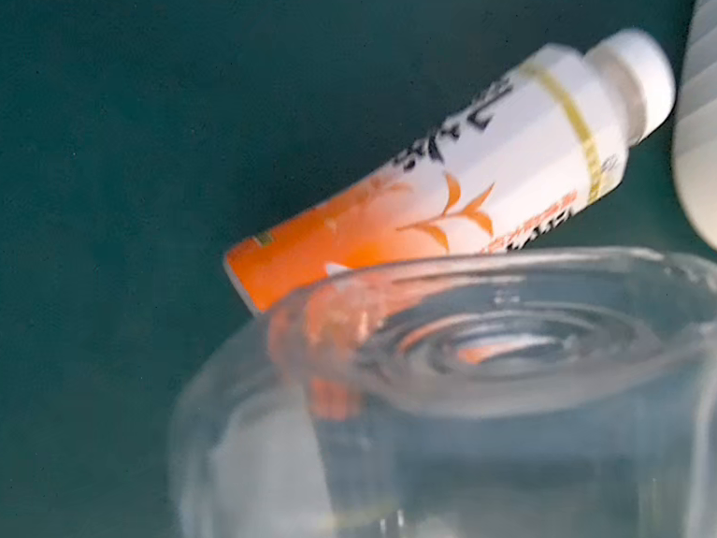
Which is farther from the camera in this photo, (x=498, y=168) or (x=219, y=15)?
(x=219, y=15)

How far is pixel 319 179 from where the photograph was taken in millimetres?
279

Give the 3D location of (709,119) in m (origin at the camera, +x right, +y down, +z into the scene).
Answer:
(0.144, -0.059, 0.239)

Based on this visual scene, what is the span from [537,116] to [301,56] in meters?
0.103

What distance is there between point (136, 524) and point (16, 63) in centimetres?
16.3

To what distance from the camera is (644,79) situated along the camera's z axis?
0.240 meters

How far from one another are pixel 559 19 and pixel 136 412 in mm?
239

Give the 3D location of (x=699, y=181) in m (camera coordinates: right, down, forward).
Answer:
(0.147, -0.037, 0.250)

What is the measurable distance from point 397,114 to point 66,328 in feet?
0.486

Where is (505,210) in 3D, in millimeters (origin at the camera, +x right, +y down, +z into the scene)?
(55, -20, 229)

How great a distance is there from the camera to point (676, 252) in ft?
0.940

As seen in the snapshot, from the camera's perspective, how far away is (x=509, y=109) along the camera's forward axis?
233 millimetres

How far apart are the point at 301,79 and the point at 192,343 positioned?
0.108m

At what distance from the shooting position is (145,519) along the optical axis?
0.269 metres

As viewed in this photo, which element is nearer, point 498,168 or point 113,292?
point 498,168

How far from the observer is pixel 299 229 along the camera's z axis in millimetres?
236

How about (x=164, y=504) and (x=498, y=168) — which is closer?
(x=498, y=168)

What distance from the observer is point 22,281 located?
27.0cm

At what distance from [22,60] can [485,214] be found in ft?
0.568

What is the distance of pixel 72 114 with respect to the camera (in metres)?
0.274

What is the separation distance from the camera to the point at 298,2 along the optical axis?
0.282 m
